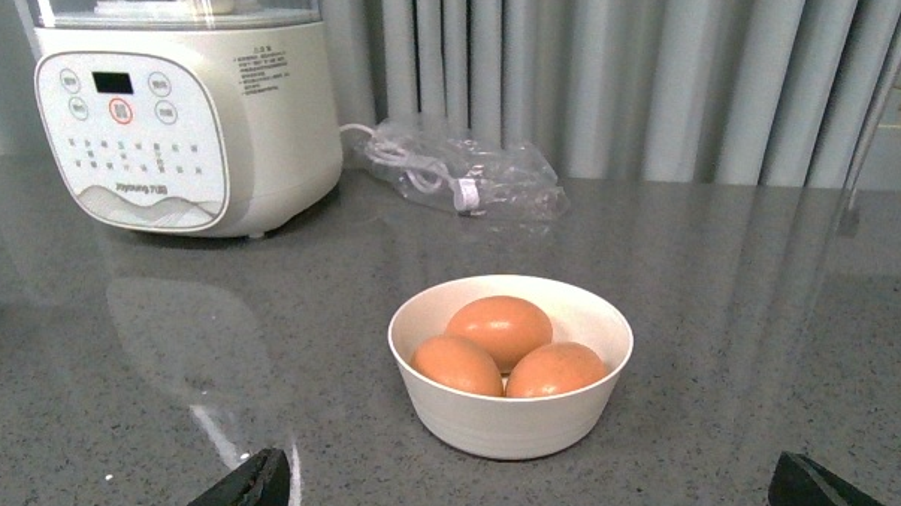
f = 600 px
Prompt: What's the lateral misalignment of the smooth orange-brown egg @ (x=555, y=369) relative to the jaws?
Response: The sideways correction needed to align the end effector with the smooth orange-brown egg @ (x=555, y=369) is 2.9 cm to the right.

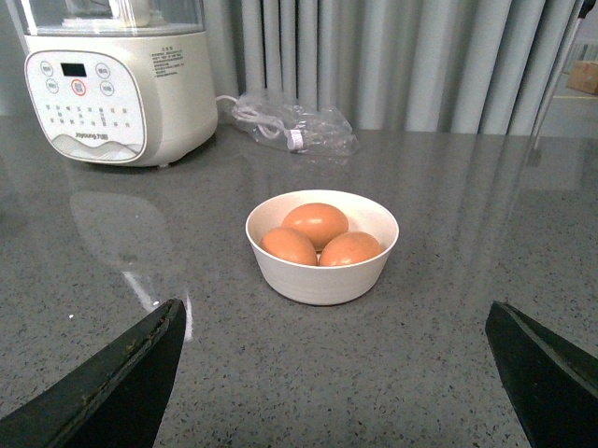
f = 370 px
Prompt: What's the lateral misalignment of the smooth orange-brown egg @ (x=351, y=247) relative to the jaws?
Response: The sideways correction needed to align the end effector with the smooth orange-brown egg @ (x=351, y=247) is 2.9 cm to the right.

